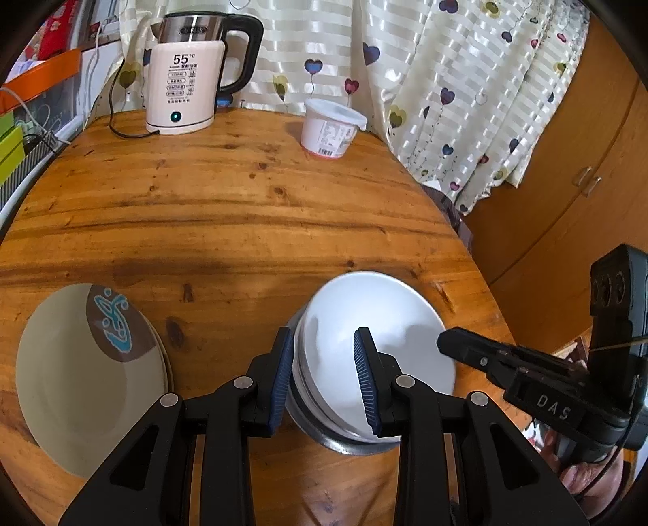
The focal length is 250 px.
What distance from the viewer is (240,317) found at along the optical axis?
203mm

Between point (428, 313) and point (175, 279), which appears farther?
point (175, 279)

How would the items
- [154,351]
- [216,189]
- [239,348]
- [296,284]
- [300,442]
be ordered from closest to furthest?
[154,351] → [300,442] → [239,348] → [296,284] → [216,189]

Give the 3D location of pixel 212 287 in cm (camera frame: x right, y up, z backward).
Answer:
(-9.9, -1.4, -20.9)

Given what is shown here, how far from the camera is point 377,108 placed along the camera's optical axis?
52.1 cm

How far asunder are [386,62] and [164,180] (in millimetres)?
542

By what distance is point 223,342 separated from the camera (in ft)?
0.605

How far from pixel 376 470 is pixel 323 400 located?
0.115 metres

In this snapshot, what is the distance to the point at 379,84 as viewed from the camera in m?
0.469

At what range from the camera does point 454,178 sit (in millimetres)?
856

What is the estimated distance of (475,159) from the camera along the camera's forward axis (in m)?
0.749

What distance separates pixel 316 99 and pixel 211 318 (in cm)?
42.2

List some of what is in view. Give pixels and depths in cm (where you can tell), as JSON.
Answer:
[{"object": "table", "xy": [243, 211], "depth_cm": 27.7}, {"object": "plates", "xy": [77, 376]}, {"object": "bowls", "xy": [377, 324], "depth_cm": 18.1}, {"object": "metal bowl", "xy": [348, 443], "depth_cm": 12.4}]

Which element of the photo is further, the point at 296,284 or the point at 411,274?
the point at 411,274

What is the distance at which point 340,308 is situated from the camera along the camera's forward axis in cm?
16.8

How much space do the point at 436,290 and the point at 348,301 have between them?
0.610 ft

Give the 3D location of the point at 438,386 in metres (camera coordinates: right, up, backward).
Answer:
(0.077, -0.077, -0.140)

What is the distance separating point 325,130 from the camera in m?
0.374
